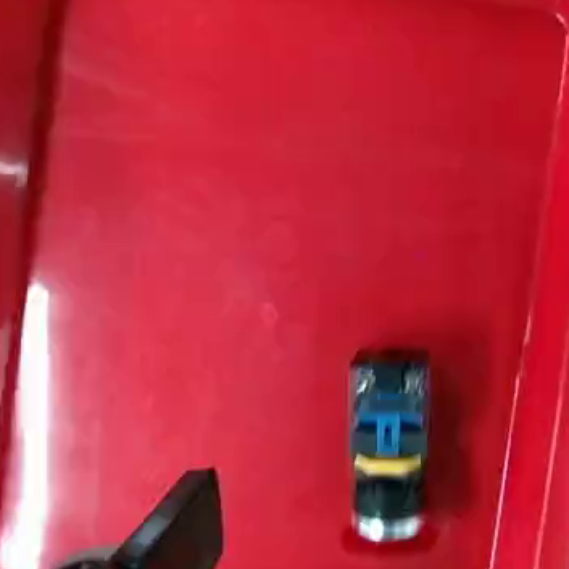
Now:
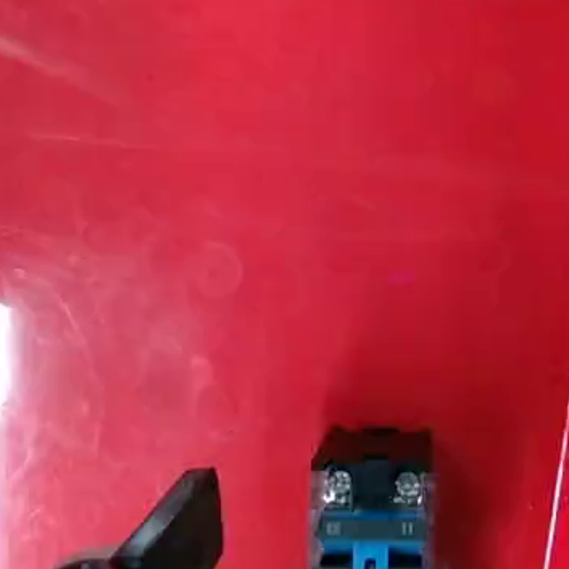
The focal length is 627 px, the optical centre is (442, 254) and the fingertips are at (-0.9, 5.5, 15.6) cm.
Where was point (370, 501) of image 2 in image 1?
[387, 388]
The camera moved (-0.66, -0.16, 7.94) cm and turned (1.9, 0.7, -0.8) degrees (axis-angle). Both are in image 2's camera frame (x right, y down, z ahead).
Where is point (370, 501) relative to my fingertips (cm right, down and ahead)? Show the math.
Match in image 1: (387, 388)
Lens distortion: small
Corrected for the turn = (387, 388) rotated by (-1.9, -0.7, 0.8) degrees = (377, 409)
Shift in y = 409 - 501 = -92 px
Pixels from centre = 409 - 254 = 155 px
Depth = (focal length · move down - pixels from centre · move ahead) / shift = (627 · (-0.16) - 155 · 7.94) / (-92) = (-100.32 - 1230.7) / (-92) = -1331.02 / (-92) = 14.5 cm
Right of the camera = (x - centre x) · depth / focal length = (370 - 442) · 14.5 / 627 = -1.7 cm
Down from the camera = (y - centre y) · depth / focal length = (501 - 254) · 14.5 / 627 = 5.7 cm
Offset = (right, down, depth) - fingertips = (-1.7, 5.7, 14.5) - (-0.9, 5.5, 15.6) = (-0.8, 0.2, -1.1) cm
Between the fingers? yes
